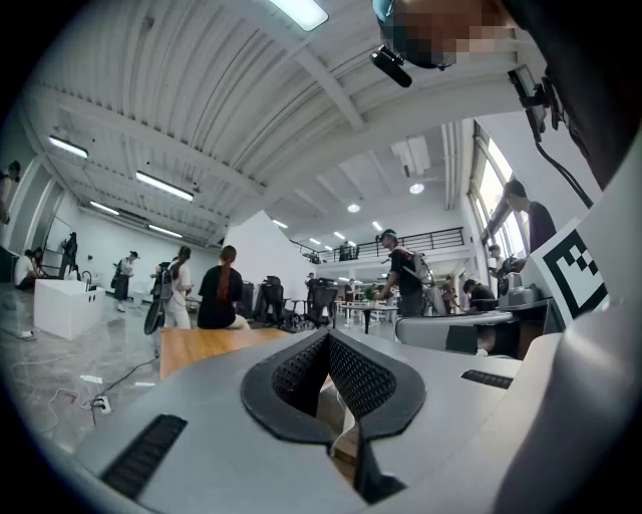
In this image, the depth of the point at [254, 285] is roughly 3.9 metres.
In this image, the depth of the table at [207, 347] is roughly 0.6 metres.
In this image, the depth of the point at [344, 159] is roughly 1.6 metres.
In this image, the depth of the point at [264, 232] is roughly 4.7 metres.
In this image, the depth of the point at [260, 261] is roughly 4.3 metres.
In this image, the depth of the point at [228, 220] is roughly 3.7 metres.
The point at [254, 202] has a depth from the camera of 2.7 metres.
